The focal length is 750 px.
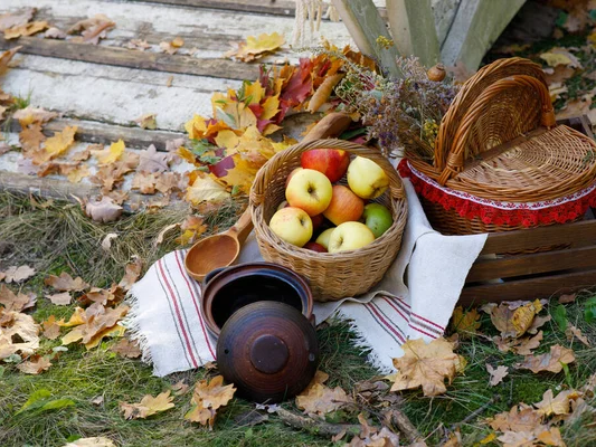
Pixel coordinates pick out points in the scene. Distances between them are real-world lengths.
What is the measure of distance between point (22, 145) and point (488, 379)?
2.91 metres

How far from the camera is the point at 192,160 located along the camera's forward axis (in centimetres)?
388

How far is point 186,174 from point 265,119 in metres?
0.50

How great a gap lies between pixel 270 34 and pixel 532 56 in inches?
66.6

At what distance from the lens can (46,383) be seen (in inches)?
116

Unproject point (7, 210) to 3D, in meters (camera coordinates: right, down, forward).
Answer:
(-1.52, -0.07, 3.95)

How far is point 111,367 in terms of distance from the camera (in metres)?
3.01

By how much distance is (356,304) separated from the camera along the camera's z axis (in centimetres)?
312

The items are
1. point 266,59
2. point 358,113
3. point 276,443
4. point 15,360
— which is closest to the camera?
point 276,443

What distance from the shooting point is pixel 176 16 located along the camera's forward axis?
500 centimetres

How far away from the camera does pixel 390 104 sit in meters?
2.97

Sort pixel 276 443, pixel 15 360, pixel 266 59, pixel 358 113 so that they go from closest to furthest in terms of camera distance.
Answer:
1. pixel 276 443
2. pixel 15 360
3. pixel 358 113
4. pixel 266 59

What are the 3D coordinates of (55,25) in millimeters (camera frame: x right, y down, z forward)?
(-1626, -1330, 5055)

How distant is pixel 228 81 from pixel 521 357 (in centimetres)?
244

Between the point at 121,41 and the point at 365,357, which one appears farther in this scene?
the point at 121,41

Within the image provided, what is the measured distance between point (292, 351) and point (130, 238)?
4.45ft

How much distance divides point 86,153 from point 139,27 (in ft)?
3.94

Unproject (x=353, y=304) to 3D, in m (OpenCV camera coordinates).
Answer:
(0.23, 0.34, 3.12)

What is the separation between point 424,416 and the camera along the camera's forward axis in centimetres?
261

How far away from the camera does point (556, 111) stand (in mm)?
4275

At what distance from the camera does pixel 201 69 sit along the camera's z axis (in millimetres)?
4521

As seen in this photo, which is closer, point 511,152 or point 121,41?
point 511,152

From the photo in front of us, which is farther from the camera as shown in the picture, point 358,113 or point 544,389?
point 358,113
